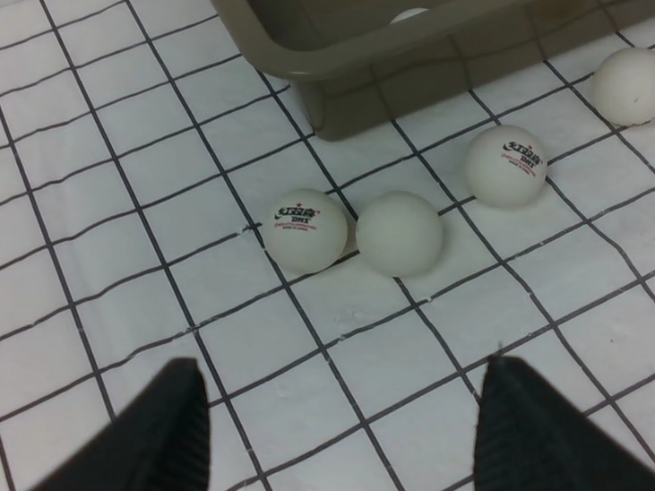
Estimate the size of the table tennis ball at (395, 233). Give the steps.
True span: about 3.9 cm
Edge pixels: (356, 233), (443, 233)
Span in the image = 443 - 356 = 87 px
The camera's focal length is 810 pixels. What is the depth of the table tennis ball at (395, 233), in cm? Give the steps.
Depth = focal length * true span / span in the image = 810 * 3.9 / 87 = 36.3 cm
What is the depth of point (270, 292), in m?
0.380
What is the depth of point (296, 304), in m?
0.375
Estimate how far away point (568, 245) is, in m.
0.384
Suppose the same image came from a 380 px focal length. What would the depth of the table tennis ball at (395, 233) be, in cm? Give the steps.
Depth = focal length * true span / span in the image = 380 * 3.9 / 87 = 17.0 cm
